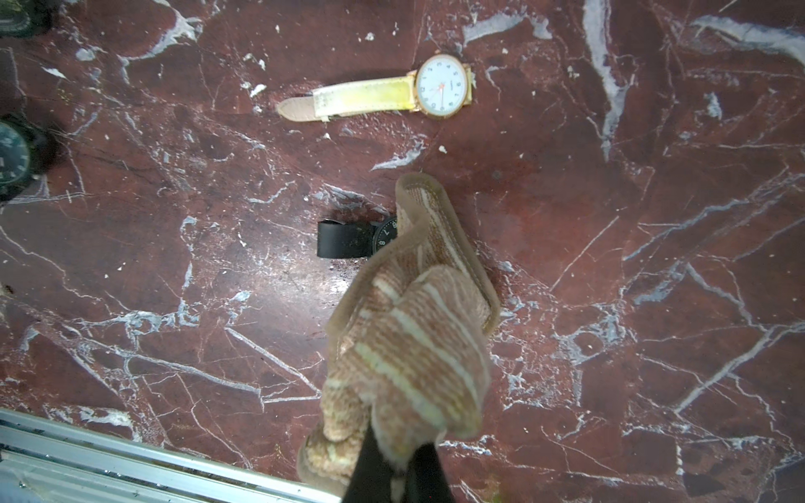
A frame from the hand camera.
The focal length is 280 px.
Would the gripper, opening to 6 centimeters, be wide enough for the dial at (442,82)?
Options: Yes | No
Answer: Yes
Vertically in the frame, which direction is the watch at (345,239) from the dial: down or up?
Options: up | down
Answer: down
